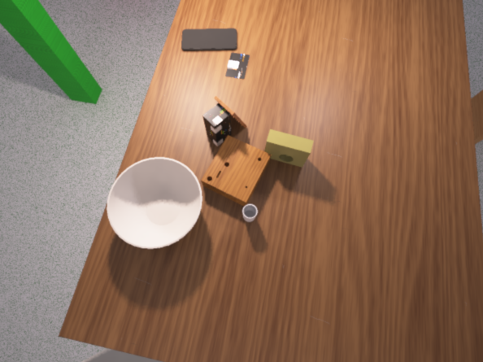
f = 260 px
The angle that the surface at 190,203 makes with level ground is 39°.
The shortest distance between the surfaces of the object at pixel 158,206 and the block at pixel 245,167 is 15 mm.
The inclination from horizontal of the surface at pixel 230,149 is 0°.
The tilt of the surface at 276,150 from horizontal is 89°.
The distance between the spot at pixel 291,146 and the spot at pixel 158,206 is 329 mm.
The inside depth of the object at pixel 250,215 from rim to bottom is 40 mm.
